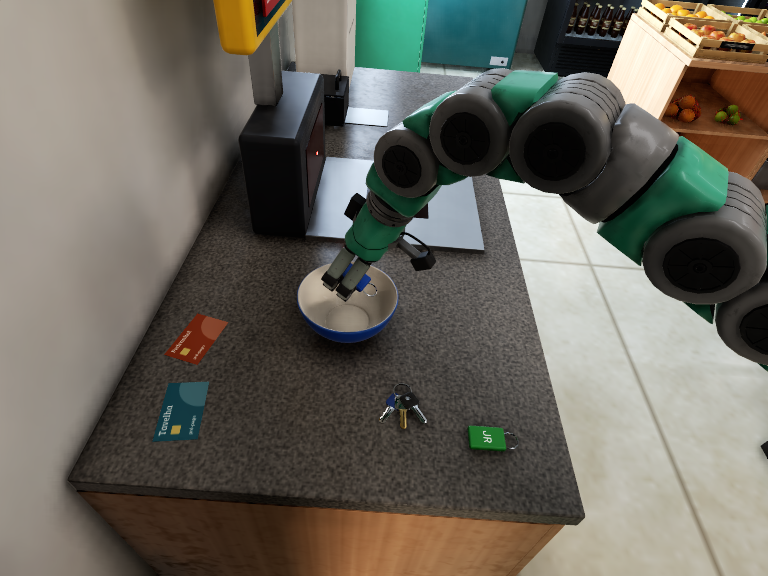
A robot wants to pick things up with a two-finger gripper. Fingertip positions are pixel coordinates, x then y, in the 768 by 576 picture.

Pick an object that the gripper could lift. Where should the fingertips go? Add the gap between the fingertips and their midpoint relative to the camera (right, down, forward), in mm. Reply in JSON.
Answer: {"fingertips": [[485, 422], [488, 459]], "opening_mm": 52, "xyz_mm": [134, 199, 603]}

